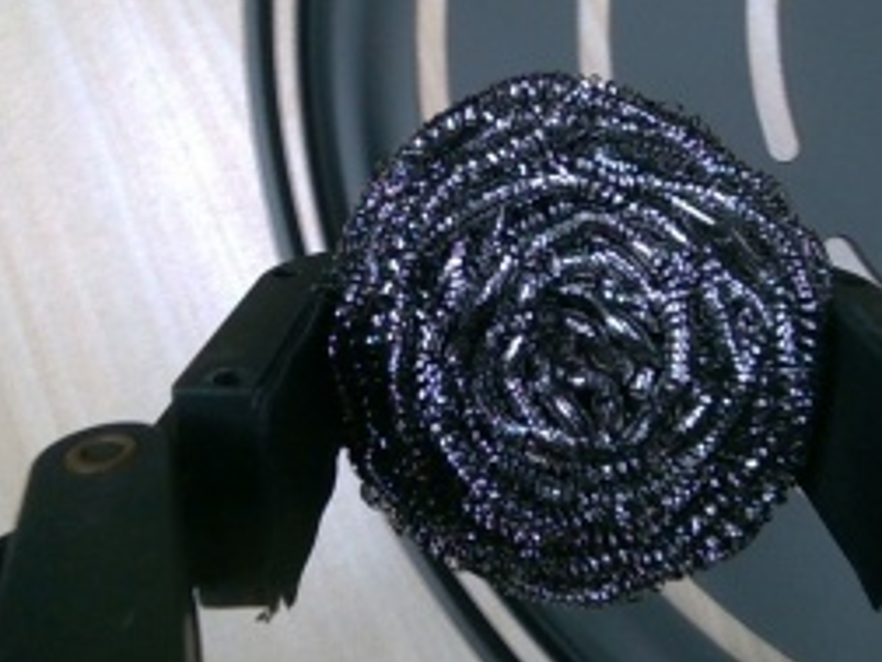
Would you mind estimating how wide the round steel scourer is? -> 0.045 m
Range to the round steel scourer? -> 0.066 m
